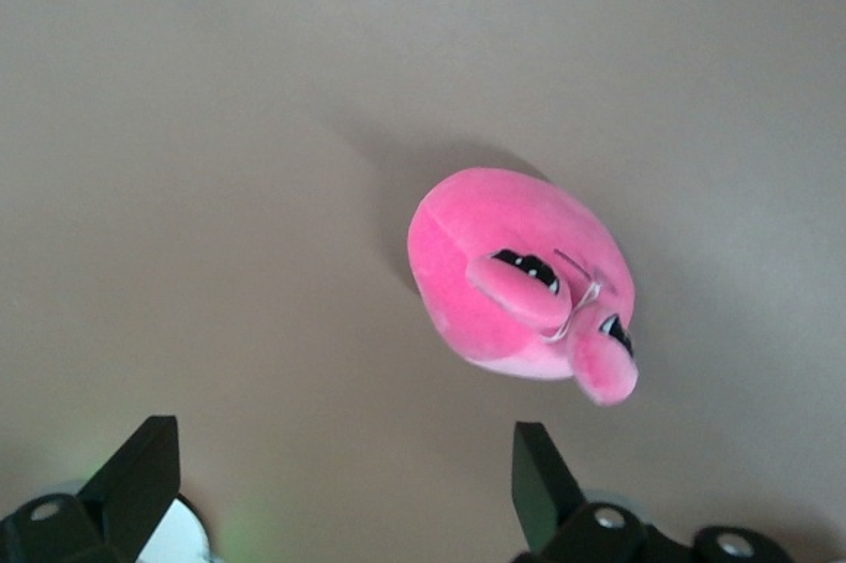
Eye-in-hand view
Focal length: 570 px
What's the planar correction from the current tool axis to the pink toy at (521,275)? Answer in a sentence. You'd go 3.6 inches right and 1.1 inches up.
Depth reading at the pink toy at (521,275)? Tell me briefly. Around 12.9 inches.
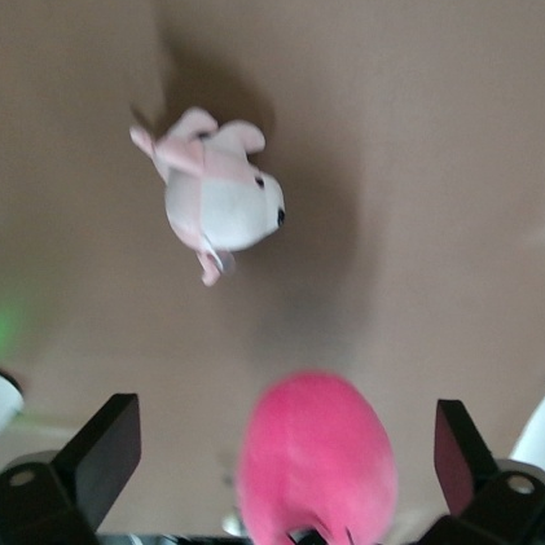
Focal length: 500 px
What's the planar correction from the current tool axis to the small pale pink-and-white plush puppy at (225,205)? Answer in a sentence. You'd go 3.7 inches left and 2.6 inches up.
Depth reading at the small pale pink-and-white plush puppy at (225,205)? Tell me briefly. Around 21.7 inches.
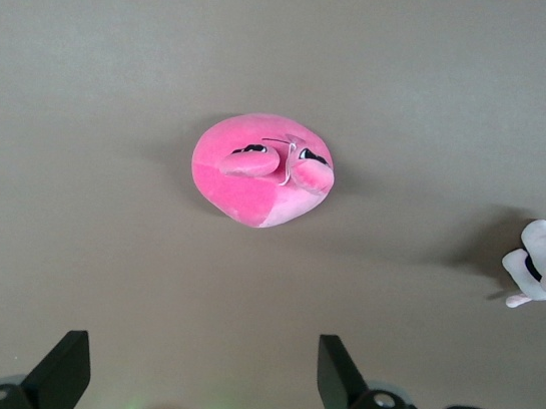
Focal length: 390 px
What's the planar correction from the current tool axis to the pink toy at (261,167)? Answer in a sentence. You'd go 1.7 inches right and 3.4 inches up.
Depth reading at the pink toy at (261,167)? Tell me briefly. Around 15.6 inches.
